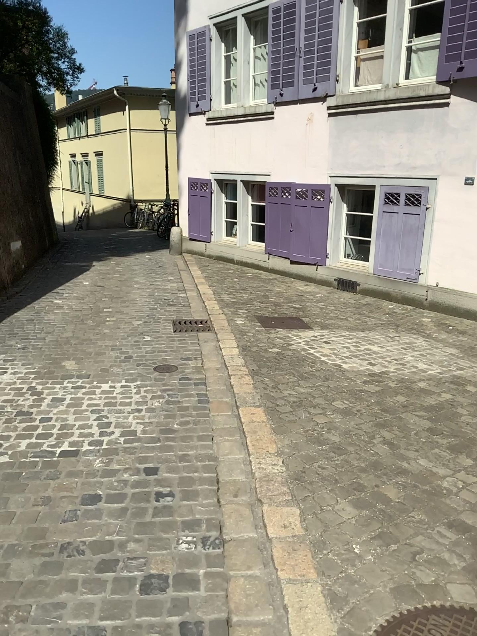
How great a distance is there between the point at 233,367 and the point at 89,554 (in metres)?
2.18

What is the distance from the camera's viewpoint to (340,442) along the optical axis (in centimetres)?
284

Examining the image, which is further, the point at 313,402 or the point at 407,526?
the point at 313,402

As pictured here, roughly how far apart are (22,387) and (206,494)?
1.78 metres

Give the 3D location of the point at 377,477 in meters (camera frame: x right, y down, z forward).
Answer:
(0.66, 0.77, 2.53)

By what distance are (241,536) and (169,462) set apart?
2.15 ft

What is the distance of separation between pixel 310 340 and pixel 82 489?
2.86 m

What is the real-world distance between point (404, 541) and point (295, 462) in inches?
26.4

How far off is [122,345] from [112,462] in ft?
7.07

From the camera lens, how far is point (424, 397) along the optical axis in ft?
11.8

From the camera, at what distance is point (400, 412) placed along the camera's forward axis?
3.31m

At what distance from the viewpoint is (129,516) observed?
2186mm

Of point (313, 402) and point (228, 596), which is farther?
point (313, 402)

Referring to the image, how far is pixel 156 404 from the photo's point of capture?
3.32 metres

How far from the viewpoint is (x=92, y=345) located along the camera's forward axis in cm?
464

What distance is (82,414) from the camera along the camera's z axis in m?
3.14

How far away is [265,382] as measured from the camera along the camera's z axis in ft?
12.1

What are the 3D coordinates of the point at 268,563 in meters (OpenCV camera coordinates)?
(0.11, 0.90, 1.93)

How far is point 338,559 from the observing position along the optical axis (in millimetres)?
1926

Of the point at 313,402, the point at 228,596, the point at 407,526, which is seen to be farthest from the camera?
the point at 313,402

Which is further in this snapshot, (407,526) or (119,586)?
(407,526)

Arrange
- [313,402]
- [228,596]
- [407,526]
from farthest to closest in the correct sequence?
[313,402] > [407,526] > [228,596]

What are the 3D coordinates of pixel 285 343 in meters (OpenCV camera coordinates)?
(0.41, 0.24, 4.71)
